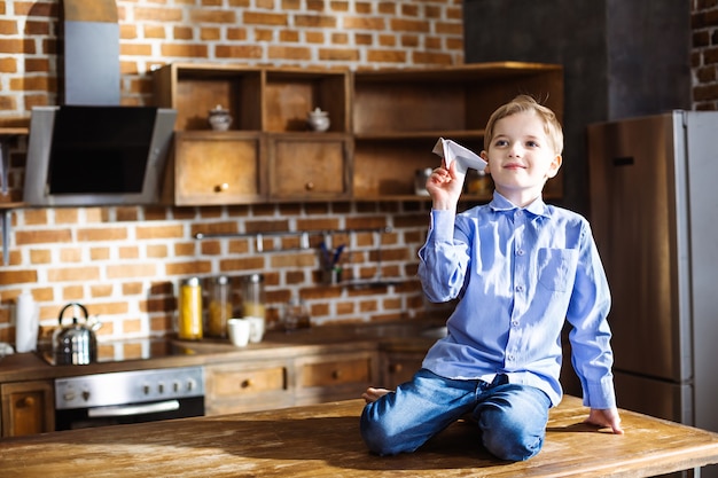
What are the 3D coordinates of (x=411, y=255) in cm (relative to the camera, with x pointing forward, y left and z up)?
(517, -27, -8)

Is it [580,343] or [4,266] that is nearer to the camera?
[580,343]

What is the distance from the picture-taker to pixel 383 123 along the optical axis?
5.02 meters

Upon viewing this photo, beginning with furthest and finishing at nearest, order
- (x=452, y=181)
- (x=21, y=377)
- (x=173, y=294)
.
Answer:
(x=173, y=294)
(x=21, y=377)
(x=452, y=181)

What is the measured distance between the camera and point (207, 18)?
4.66 meters

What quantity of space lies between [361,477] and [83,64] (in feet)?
8.62

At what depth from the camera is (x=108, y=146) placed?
4188mm

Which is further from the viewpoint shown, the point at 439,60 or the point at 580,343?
the point at 439,60

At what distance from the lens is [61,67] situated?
14.3 feet

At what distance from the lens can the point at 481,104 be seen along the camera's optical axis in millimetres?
5070

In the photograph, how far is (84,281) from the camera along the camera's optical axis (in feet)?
14.5

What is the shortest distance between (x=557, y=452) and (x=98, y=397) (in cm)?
208

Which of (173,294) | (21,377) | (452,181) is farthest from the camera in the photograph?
(173,294)

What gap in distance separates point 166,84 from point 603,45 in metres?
1.93

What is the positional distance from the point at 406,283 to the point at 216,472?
2999mm

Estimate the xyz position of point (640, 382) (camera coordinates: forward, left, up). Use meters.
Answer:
(4.19, -1.16, -0.59)

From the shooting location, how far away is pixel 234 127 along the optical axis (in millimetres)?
4688

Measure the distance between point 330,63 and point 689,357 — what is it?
7.10ft

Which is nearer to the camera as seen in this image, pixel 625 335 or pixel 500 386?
pixel 500 386

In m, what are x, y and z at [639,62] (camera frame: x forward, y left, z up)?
(4.56, -1.26, 0.79)

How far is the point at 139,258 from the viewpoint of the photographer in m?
4.54

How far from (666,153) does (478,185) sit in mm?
1041

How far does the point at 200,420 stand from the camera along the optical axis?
2758 mm
